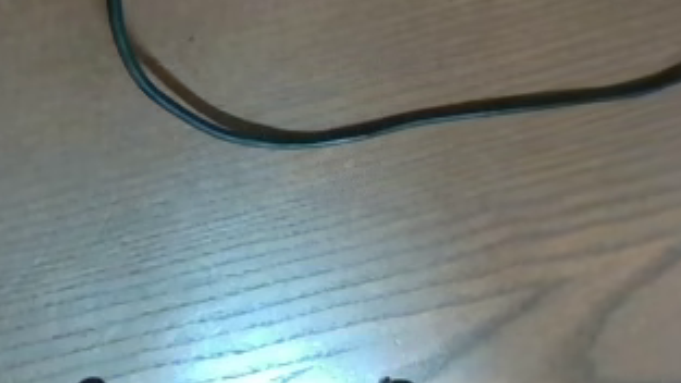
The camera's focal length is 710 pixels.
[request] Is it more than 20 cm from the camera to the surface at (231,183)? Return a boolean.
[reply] True
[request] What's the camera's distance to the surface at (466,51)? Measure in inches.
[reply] 11.5 in
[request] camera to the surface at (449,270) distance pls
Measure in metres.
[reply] 0.308 m
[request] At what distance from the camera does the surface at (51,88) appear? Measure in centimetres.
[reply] 24.5 cm
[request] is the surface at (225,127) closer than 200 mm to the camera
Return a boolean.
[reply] False
